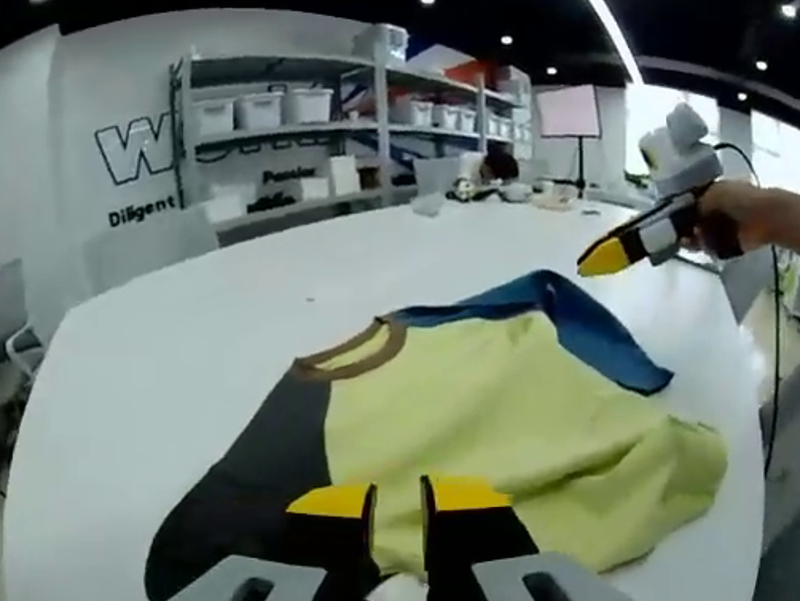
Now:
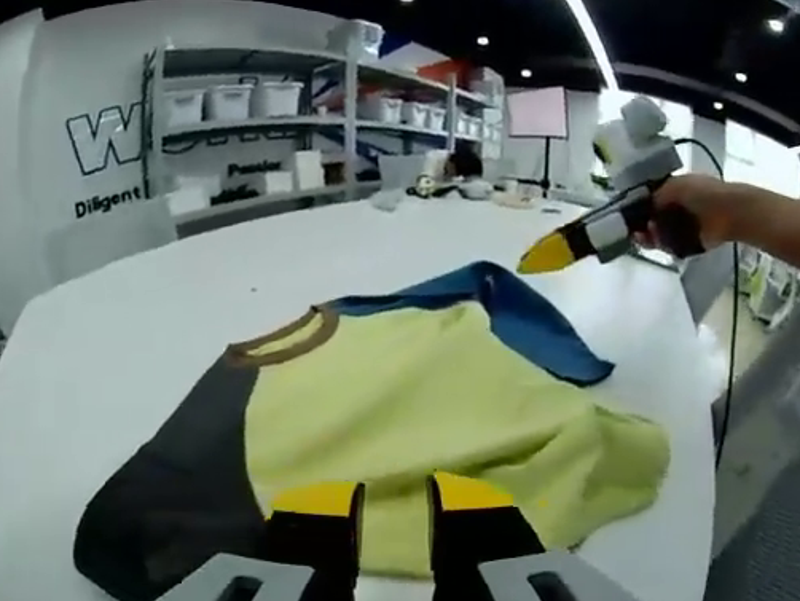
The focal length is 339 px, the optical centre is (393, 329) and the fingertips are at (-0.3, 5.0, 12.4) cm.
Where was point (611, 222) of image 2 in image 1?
[661, 227]
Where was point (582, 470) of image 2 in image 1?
[659, 480]
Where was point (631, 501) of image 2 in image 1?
[695, 508]
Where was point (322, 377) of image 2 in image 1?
[396, 390]
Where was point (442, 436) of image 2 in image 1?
[523, 448]
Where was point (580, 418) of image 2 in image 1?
[657, 429]
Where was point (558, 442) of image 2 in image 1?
[637, 452]
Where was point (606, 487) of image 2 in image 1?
[676, 495]
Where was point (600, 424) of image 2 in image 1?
[674, 435]
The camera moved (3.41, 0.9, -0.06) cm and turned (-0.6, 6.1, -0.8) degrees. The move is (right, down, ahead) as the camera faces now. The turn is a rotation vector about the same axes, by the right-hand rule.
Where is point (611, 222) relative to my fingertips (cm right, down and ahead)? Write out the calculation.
Match in image 1: (661, 227)
Lens distortion: too large to triangulate
Depth by eye ~ 21.4 cm
Right of the camera ~ 16.9 cm
Down from the camera ~ -8.3 cm
From the fingertips = (right, down, depth) - fingertips = (16.9, -8.3, 21.4) - (-0.3, 5.0, 12.4) = (17.2, -13.3, 9.0) cm
Would closing now pinch that exact spot? no
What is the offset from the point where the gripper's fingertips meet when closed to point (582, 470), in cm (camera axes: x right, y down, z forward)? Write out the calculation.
Match in image 1: (659, 480)
Lens distortion: too large to triangulate
Depth by eye ~ 16.3 cm
Right of the camera ~ 11.1 cm
Down from the camera ~ 8.3 cm
From the fingertips = (right, down, depth) - fingertips = (11.1, 8.3, 16.3) - (-0.3, 5.0, 12.4) = (11.4, 3.3, 3.9) cm
Would closing now pinch that exact spot? no
